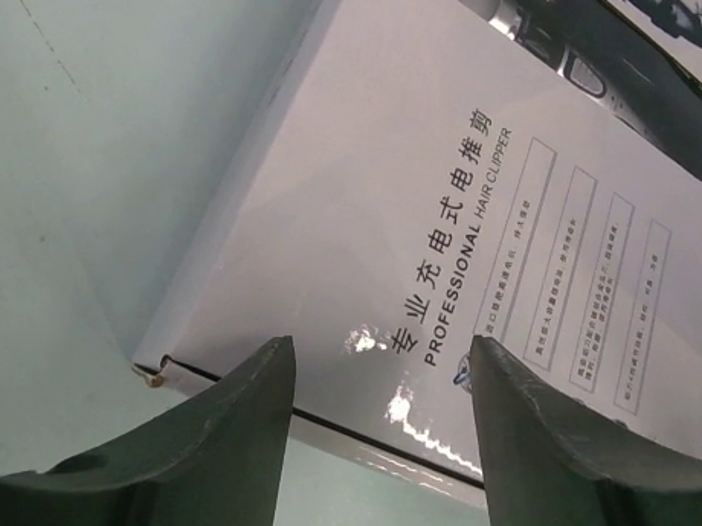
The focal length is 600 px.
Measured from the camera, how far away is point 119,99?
201mm

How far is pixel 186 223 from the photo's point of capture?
0.676 ft

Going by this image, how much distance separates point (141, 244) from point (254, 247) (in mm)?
63

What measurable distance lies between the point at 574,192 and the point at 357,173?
7.9cm

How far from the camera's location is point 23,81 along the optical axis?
18.9 cm

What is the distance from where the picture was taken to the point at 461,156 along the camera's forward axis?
182mm

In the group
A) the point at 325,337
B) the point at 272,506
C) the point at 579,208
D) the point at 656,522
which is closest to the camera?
the point at 656,522

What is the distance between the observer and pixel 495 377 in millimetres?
115

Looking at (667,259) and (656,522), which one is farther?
(667,259)

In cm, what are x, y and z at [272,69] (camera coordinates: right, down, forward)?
(-3.0, -7.2, 22.7)

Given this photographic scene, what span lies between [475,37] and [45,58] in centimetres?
13.5

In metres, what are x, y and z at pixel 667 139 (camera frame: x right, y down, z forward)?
(0.120, -0.047, 0.222)

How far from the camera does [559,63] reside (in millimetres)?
205

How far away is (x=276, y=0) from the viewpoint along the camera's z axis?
23.1cm

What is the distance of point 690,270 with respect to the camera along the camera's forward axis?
8.47 inches

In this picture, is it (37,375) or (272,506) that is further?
(37,375)

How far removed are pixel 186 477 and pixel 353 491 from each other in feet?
0.526

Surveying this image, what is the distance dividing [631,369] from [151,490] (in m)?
0.176

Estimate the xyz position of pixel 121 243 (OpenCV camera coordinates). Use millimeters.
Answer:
(-74, -6, 196)

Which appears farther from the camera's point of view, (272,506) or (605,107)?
(605,107)

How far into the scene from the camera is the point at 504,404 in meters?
0.105

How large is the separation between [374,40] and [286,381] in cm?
10.4

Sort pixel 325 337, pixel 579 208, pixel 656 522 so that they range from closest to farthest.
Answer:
pixel 656 522, pixel 325 337, pixel 579 208
